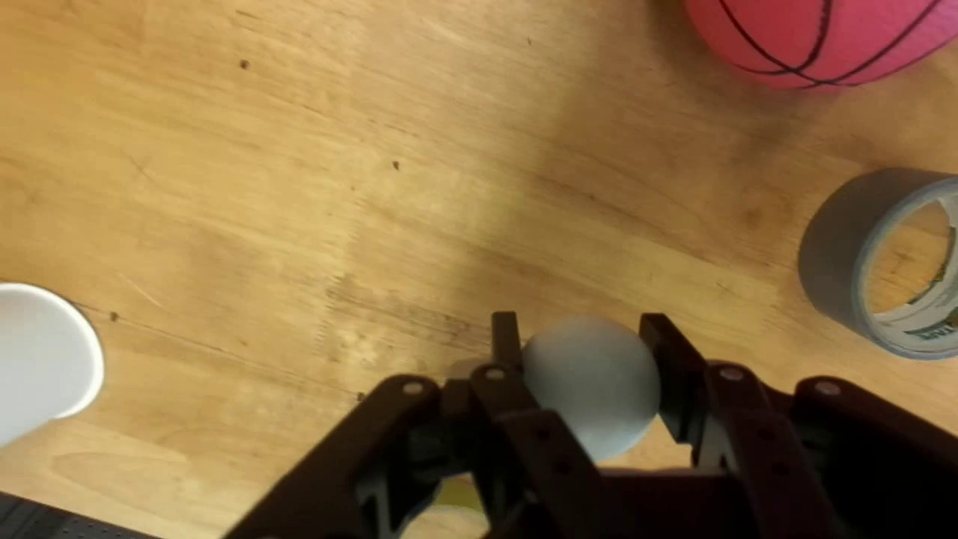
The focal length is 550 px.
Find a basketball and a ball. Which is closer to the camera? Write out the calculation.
Basketball: pixel (803, 43), depth ≈ 21.3 cm
Ball: pixel (590, 375), depth ≈ 14.1 cm
Compare the depths: 14.1 < 21.3
Answer: ball
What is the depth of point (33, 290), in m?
0.32
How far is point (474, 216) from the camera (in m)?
0.31
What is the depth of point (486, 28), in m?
0.28
